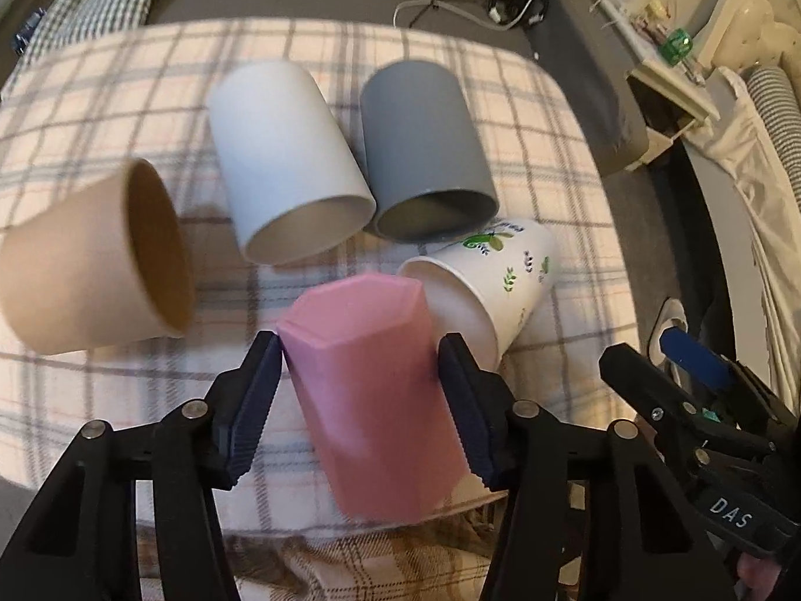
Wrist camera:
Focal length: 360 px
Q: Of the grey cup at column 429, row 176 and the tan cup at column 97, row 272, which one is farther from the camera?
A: the grey cup
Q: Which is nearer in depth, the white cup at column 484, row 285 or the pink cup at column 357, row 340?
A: the pink cup
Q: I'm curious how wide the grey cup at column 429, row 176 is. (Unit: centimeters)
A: 6.6 cm
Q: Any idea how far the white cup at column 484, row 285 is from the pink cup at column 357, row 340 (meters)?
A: 0.076 m
